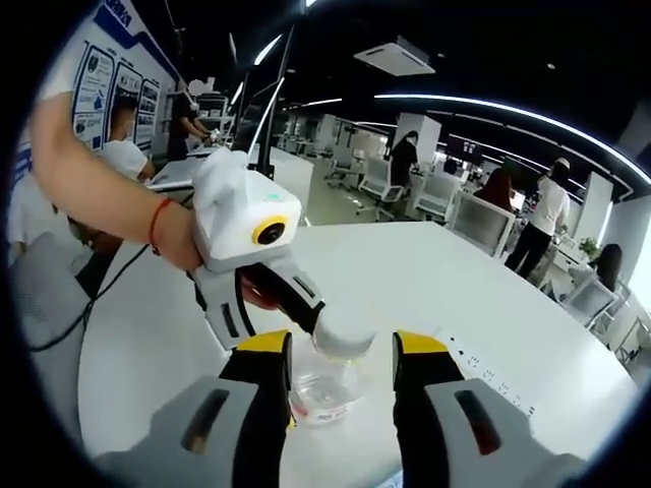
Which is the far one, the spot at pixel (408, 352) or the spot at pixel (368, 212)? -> the spot at pixel (368, 212)
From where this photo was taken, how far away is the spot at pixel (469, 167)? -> It's about 312 centimeters away.
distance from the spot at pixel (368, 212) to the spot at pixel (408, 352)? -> Around 338 centimeters.
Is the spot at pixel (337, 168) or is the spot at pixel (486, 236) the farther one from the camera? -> The spot at pixel (337, 168).
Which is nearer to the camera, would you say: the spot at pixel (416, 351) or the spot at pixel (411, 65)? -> Should be the spot at pixel (416, 351).
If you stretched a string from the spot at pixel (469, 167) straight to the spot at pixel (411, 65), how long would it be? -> Looks like 198 centimeters.
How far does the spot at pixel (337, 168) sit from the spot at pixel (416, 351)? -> It comes to 476 centimeters.
